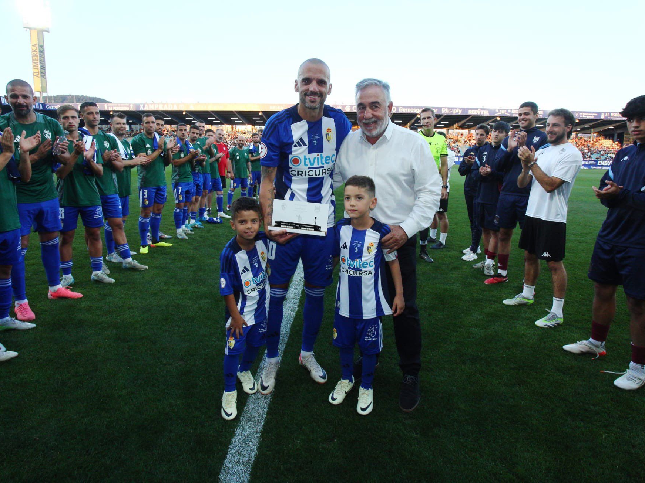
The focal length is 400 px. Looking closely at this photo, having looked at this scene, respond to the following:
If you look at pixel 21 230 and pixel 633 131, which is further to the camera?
pixel 21 230

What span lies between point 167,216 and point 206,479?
10188mm

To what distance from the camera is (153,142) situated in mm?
7547

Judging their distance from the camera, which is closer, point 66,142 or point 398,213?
point 398,213

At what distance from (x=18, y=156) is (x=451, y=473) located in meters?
4.47

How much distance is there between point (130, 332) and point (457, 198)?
1524 centimetres

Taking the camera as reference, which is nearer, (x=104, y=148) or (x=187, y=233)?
(x=104, y=148)

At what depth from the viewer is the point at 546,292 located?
18.0 ft

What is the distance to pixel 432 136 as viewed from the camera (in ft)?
23.7

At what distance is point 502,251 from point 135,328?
4802 mm

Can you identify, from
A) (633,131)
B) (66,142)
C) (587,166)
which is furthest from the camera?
(587,166)

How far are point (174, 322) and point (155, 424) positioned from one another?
1718mm

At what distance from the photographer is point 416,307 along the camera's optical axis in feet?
9.77

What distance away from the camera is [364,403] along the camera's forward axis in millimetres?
2833

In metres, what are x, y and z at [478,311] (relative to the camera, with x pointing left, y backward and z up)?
(-1.85, -4.79, -0.83)

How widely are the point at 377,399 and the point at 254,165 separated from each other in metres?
12.5

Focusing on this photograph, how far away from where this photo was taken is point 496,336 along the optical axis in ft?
13.4

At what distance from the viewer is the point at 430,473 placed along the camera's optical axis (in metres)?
2.27

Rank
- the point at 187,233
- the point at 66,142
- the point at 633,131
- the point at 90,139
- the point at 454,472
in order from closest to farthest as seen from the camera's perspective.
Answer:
the point at 454,472 < the point at 633,131 < the point at 66,142 < the point at 90,139 < the point at 187,233

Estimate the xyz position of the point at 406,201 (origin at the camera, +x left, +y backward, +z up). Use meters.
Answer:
(-0.61, -2.92, 0.29)

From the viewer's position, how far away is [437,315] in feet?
15.2

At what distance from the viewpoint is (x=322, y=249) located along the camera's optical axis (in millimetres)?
2950

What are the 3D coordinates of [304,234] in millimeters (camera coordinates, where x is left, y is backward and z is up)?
(125, -2791, 50)
